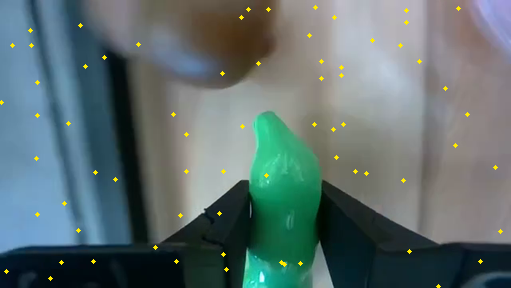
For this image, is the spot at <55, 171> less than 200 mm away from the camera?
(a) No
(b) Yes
(b)
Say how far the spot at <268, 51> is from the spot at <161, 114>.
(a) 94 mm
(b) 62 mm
(b)
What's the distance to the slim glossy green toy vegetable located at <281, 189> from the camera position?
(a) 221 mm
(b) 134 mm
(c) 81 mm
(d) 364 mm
(c)
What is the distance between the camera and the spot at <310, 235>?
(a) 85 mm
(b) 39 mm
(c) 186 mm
(a)
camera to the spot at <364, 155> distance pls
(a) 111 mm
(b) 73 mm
(a)
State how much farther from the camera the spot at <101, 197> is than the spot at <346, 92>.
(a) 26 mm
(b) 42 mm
(a)
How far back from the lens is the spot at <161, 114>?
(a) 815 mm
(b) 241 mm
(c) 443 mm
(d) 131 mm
(d)
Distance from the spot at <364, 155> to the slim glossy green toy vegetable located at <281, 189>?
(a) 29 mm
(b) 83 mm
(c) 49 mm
(c)
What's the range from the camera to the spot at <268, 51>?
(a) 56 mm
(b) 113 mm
(b)
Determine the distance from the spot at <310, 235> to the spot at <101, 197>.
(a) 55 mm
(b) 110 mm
(b)
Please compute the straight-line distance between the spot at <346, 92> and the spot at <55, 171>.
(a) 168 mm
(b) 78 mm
(a)
